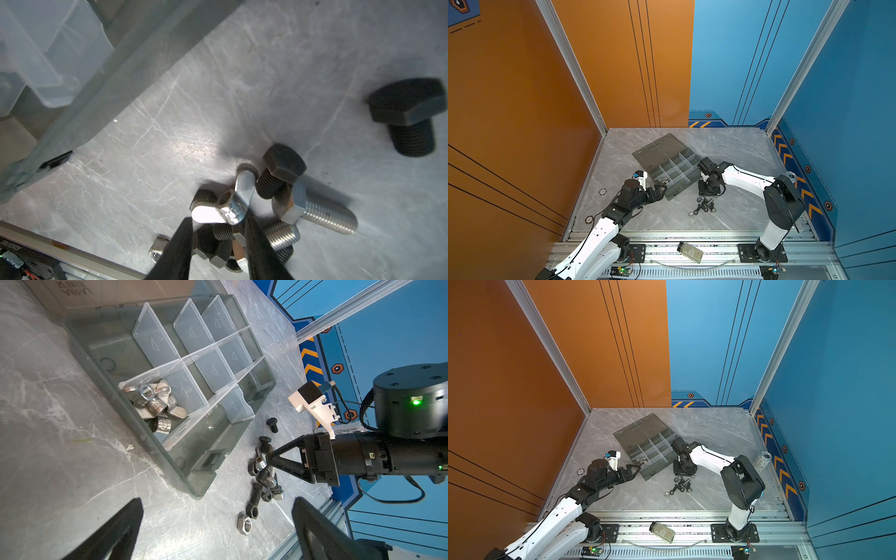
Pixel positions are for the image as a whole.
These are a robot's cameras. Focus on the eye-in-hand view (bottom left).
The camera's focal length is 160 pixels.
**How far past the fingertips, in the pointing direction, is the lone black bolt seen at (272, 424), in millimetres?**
The forward offset of the lone black bolt seen at (272, 424) from the gripper's fingertips along the gripper's axis is 271 mm.

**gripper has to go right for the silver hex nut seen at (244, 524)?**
yes

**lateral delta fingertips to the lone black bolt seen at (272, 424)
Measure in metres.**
The side offset from the fingertips to the lone black bolt seen at (272, 424) works out to 0.137 m to the right.

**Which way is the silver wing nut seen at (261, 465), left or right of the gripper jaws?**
Relative to my fingers, the silver wing nut seen at (261, 465) is on my right.

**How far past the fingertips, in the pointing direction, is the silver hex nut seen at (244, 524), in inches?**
The axial distance from the jaws to the silver hex nut seen at (244, 524) is 3.6 in.

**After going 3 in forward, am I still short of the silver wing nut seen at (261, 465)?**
yes

